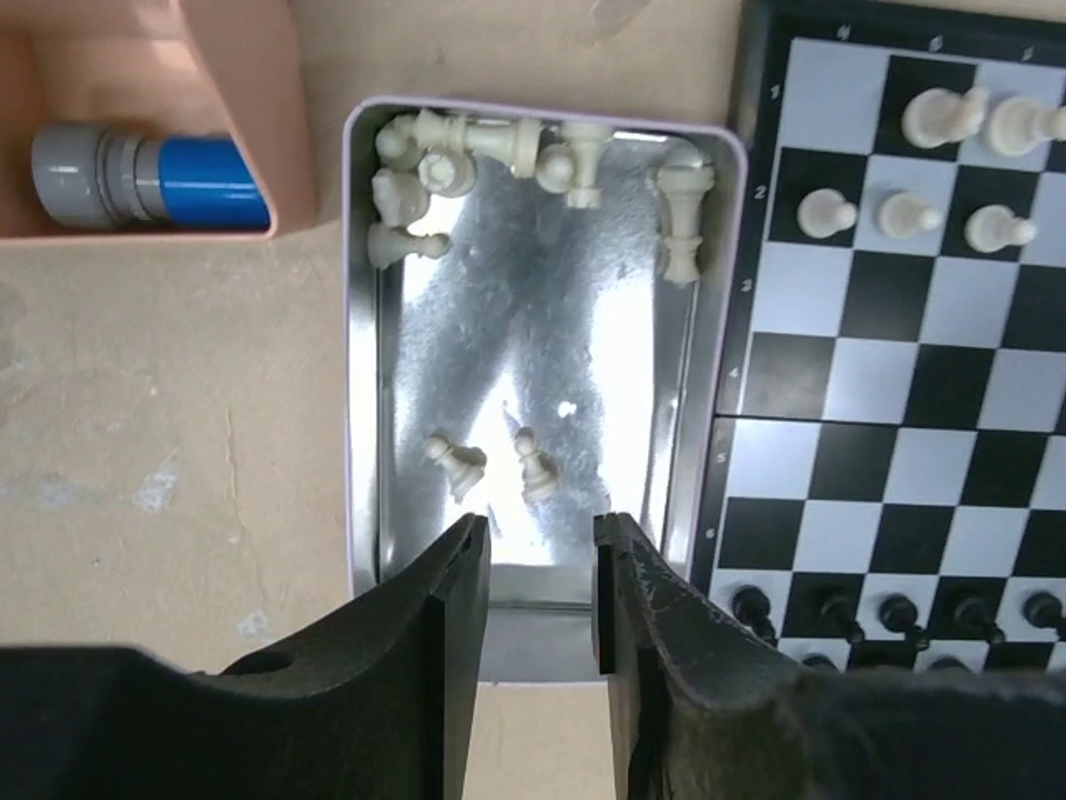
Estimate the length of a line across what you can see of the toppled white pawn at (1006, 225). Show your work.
Real size ≈ 2.1 cm
Edges: (967, 234), (1030, 220)
Size in pixels = √((1030 − 967)² + (234 − 220)²) = 65 px
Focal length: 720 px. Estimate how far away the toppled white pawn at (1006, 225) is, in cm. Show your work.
Distance from the camera = focal length × real size / size in pixels = 720 × 2.1 / 65 = 23.3 cm
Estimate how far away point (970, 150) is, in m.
0.243
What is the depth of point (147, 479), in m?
0.272
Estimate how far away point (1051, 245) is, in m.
0.256
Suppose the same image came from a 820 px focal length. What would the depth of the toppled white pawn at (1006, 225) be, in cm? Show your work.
Distance from the camera = focal length × real size / size in pixels = 820 × 2.1 / 65 = 26.5 cm
